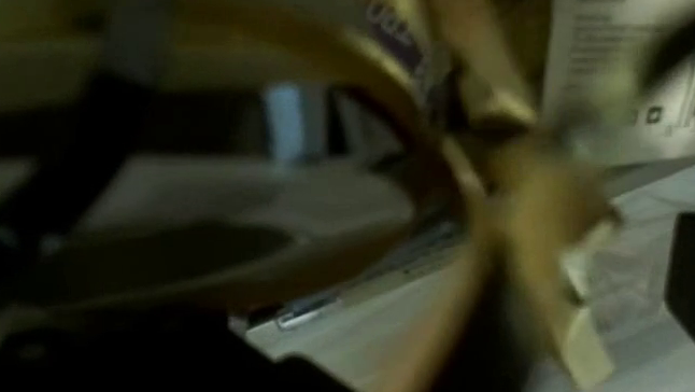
checking depth order, the spot at pixel x=352, y=315 or the spot at pixel x=456, y=24 nearer the camera?
A) the spot at pixel x=456, y=24
B) the spot at pixel x=352, y=315
Answer: A)
The spot at pixel x=240, y=262: more than 5.2 cm from the lens or not?
A) No
B) Yes
Answer: B)
In the actual world, the spot at pixel x=618, y=12 is how far from the spot at pixel x=456, y=24?
A) 1.6 cm
B) 3.1 cm
Answer: B)
how far the spot at pixel x=240, y=262 from the spot at pixel x=352, y=315
A) 6.6 cm
B) 3.1 cm
Answer: A)
Which of the two, the spot at pixel x=529, y=84 or the spot at pixel x=604, y=251, is further from the camera?
A) the spot at pixel x=604, y=251
B) the spot at pixel x=529, y=84
Answer: A)
